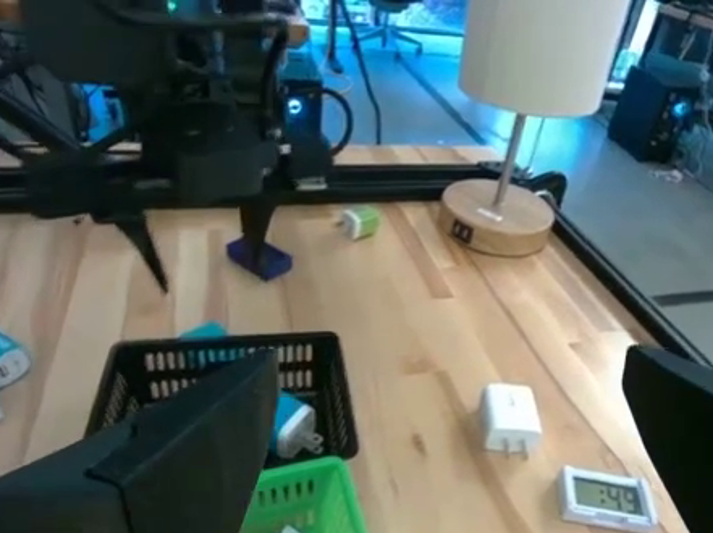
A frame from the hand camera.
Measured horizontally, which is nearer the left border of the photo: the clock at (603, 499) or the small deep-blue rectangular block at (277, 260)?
the small deep-blue rectangular block

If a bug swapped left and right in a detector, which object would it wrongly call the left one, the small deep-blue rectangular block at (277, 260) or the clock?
the clock

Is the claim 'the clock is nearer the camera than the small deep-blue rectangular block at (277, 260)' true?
yes

